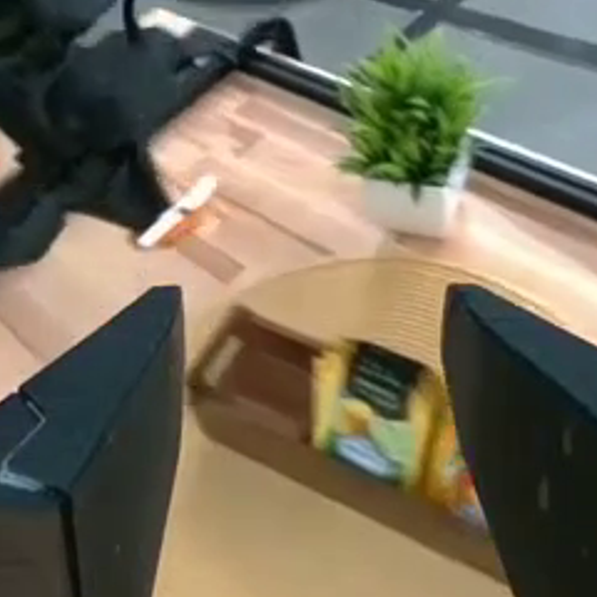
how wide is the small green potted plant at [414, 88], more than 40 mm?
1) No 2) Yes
2) Yes
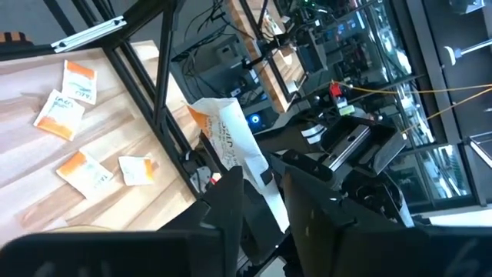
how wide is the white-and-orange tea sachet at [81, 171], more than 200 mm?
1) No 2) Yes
1) No
